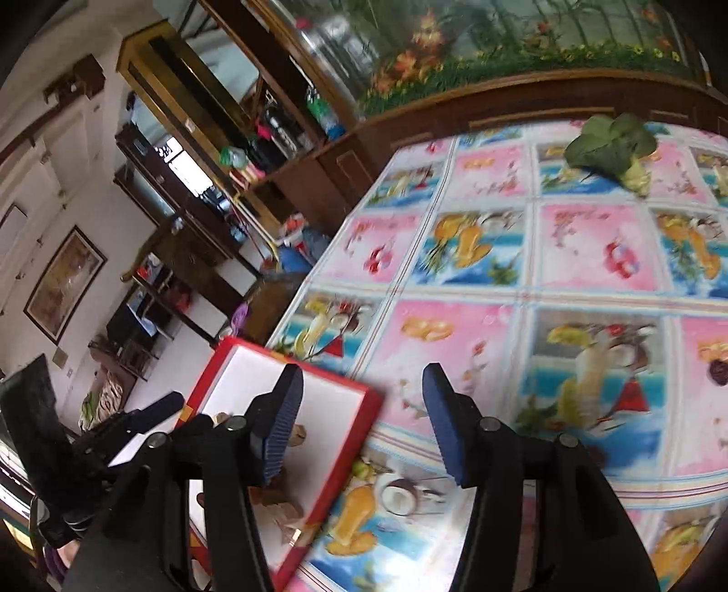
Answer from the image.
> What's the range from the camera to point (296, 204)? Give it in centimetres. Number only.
168.5
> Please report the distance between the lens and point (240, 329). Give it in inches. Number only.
24.1
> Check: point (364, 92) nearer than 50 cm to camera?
No
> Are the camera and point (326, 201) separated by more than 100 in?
No
